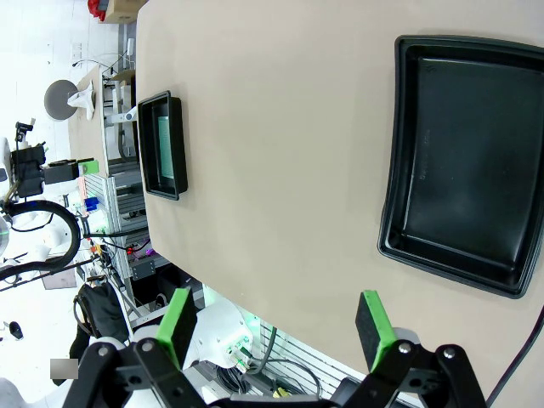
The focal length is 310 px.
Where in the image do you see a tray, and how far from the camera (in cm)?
(463, 162), 21.5 cm

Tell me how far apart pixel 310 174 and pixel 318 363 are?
18.09 inches

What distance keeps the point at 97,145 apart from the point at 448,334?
5.445 ft

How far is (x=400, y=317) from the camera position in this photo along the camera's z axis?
0.292 m

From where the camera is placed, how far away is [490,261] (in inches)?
8.33

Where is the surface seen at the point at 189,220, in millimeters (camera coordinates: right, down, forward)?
(-152, 16, 551)

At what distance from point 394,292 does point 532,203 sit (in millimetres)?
166

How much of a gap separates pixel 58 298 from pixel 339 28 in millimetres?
3101

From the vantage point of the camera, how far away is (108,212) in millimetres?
1504

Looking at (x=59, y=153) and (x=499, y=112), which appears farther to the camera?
(x=59, y=153)

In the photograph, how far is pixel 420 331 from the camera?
27.7cm

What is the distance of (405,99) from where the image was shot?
0.217 m

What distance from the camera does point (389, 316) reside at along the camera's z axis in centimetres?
30.1

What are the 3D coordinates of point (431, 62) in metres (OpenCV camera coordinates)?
(0.135, -0.126, 0.211)

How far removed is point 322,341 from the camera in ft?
1.252

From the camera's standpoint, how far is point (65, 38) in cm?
216.9

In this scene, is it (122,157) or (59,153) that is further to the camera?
(59,153)

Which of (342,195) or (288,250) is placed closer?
(342,195)
